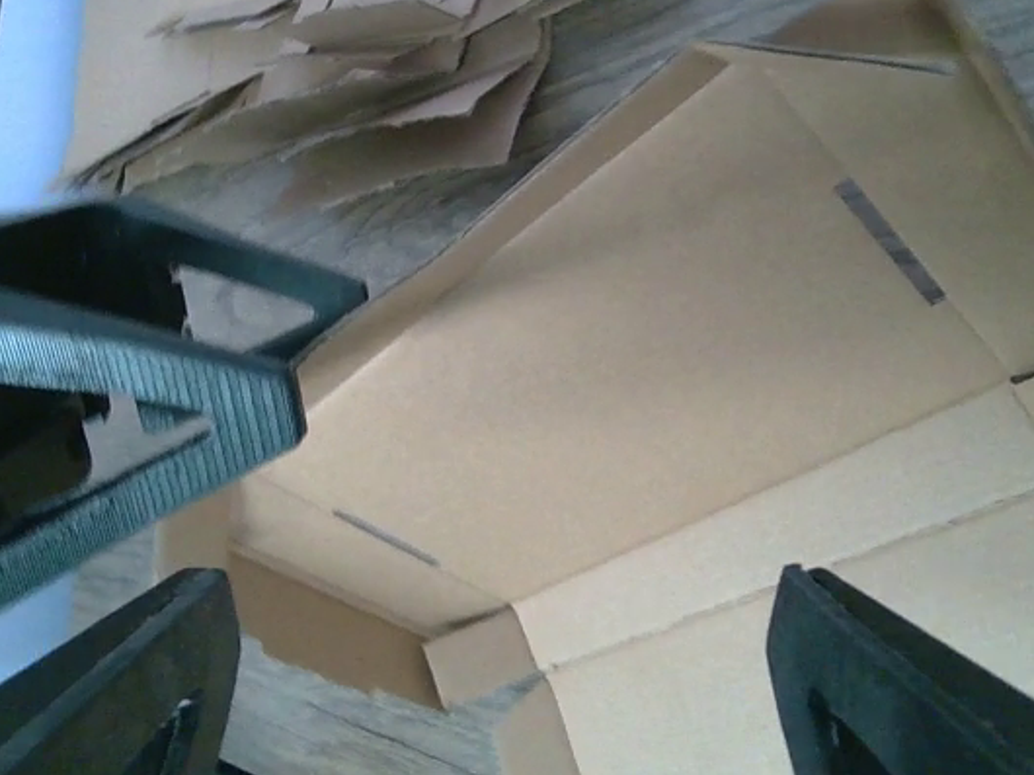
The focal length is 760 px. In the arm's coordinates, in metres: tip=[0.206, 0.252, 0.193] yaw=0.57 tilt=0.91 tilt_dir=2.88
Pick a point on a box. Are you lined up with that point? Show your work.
Box: at (793, 317)
Going straight down, the gripper lands at: (896, 541)
Gap right in the image ≈ 0.000 m
Gap up in the image ≈ 0.057 m
Image right, in the arm's axes = (cos(yaw), sin(yaw)) = (cos(0.57), sin(0.57)) = (0.842, 0.540)
Image up, in the arm's axes = (-sin(yaw), cos(yaw)) = (-0.540, 0.842)
Move = gap right × image right + gap up × image up = 0.000 × (0.842, 0.540) + 0.057 × (-0.540, 0.842) = (-0.031, 0.048) m
Goal = tip + move = (0.206, 0.252) + (-0.031, 0.048) = (0.175, 0.300) m
Length of the move = √((-0.031)² + 0.048²) = 0.057 m
Lined up (within 0.02 m)? 0.057 ≥ 0.02, so no
